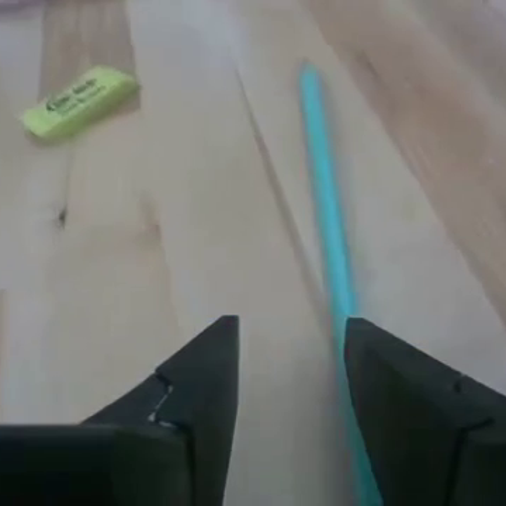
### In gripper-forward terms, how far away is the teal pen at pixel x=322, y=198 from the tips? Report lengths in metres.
0.054 metres.

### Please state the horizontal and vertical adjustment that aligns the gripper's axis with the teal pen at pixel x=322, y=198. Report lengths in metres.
0.013 metres right / 0.020 metres up.

